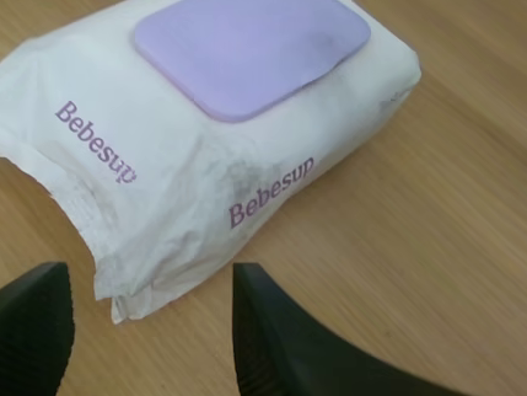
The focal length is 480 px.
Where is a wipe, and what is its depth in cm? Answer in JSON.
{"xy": [165, 187], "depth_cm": 18.0}
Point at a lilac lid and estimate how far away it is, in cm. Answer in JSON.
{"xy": [258, 36], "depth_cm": 21.4}
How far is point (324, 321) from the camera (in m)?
0.230
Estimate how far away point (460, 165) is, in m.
0.312
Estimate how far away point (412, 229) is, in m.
0.273
